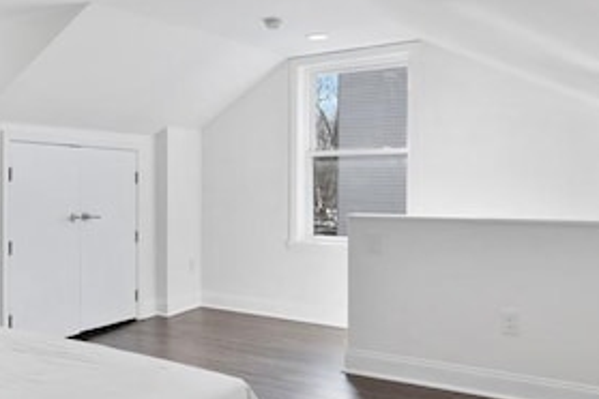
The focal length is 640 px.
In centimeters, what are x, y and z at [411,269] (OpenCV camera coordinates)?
(64, 42, 395)

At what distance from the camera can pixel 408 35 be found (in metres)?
4.80

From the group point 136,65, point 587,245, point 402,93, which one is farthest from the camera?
point 402,93

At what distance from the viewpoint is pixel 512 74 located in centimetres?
468

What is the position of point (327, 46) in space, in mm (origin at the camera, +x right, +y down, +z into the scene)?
(196, -1219, 5162)

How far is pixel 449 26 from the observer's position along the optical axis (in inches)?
122

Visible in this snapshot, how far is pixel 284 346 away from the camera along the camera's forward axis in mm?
4690

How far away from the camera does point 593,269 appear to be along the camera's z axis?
3534mm

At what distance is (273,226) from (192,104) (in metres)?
1.29

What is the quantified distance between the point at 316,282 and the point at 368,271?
151 cm

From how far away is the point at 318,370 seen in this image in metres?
4.12

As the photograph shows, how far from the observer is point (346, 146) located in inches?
218

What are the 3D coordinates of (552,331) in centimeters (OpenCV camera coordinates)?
(131, 70, 361)

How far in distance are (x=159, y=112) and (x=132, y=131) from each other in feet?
1.03

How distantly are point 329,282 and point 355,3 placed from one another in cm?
247

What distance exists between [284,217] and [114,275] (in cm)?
154

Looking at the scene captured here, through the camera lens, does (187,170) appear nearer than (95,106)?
No

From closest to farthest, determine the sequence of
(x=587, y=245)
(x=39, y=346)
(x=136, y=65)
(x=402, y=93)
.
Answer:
1. (x=39, y=346)
2. (x=587, y=245)
3. (x=136, y=65)
4. (x=402, y=93)

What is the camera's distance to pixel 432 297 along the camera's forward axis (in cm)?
389

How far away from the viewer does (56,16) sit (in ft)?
12.2

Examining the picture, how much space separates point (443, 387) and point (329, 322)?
171 cm

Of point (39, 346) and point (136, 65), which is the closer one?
point (39, 346)

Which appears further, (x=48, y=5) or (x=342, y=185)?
(x=342, y=185)
